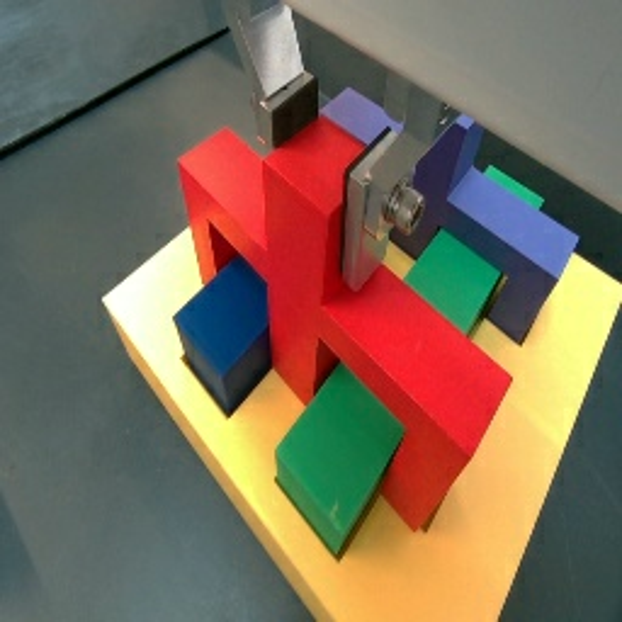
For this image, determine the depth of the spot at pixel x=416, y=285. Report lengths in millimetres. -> I'd say 198 mm.
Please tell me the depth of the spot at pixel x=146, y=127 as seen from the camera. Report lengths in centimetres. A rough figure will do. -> About 39 cm.
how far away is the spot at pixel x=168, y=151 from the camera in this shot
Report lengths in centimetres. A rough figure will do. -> Roughly 37 cm.
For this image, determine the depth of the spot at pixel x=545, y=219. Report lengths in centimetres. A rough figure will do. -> Its depth is about 20 cm.
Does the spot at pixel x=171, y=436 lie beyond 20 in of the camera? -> nope
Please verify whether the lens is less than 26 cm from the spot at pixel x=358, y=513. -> yep
